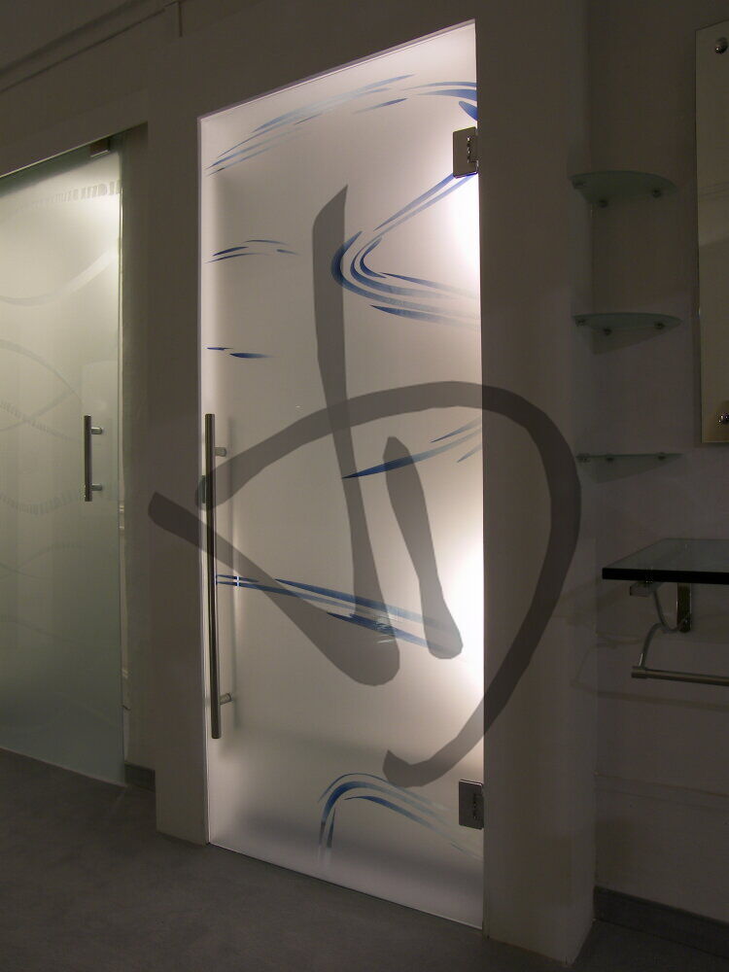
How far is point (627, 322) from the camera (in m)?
1.546
